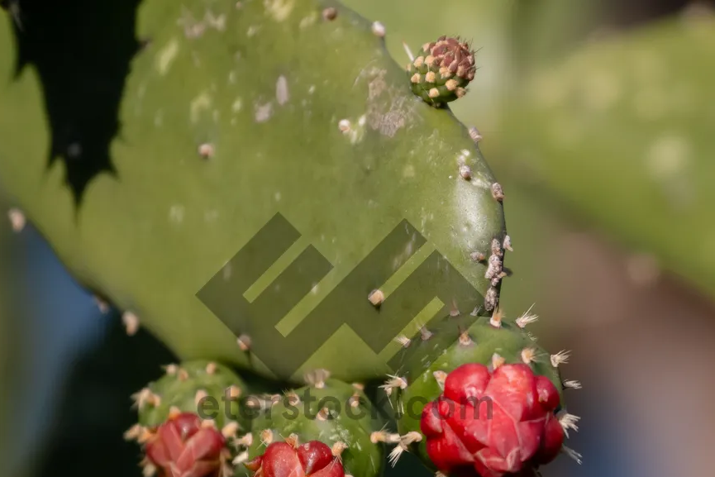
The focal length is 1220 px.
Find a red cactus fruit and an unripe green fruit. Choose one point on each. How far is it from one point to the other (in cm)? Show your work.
Red cactus fruit: at (493, 426), depth ≈ 23.8 cm
Unripe green fruit: at (441, 70), depth ≈ 26.4 cm
Difference in the image plane ≈ 7.5 cm
Depth difference = 26.4 − 23.8 = 2.6 cm
Total distance = √(difference in the image plane² + depth difference²) = √(7.5² + 2.6²) = 7.9 cm
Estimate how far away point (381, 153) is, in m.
0.28
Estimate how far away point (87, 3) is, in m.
0.32
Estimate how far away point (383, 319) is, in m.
0.28
